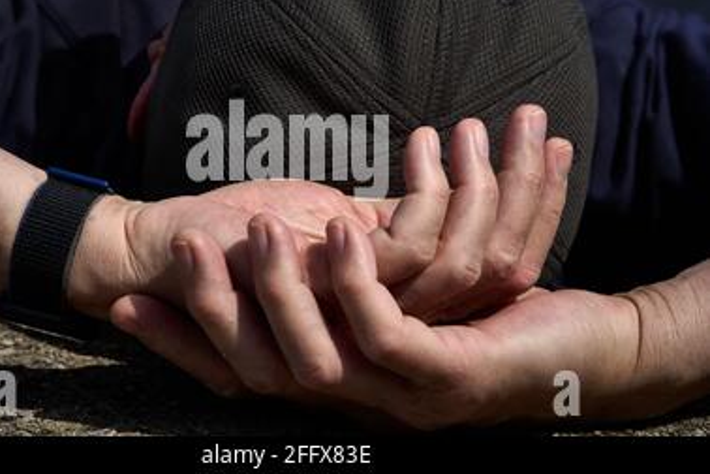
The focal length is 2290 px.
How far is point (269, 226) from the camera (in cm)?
81.3
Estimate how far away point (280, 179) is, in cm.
88.4
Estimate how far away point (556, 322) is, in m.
0.853
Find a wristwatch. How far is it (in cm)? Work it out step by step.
Location: (49, 256)
Edge pixels: (32, 331), (68, 172)
Size in pixels = sqrt((68 - 32)^2 + (331 - 172)^2) = 163 px
True size: about 6.2 cm
Depth = focal length * true size / size in pixels = 2290 * 6.2 / 163 = 87.1 cm
